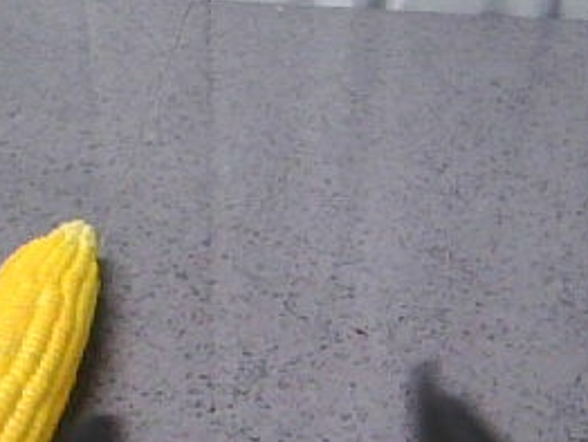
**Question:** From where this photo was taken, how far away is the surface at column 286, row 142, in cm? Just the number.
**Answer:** 60.2

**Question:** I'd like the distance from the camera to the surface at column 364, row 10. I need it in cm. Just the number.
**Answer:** 76.3

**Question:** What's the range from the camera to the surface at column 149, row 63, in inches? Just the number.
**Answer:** 26.6

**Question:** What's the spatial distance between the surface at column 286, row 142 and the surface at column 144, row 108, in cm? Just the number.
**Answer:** 8.7

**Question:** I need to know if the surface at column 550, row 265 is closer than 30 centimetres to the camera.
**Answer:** no

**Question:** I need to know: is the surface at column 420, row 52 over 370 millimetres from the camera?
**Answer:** yes

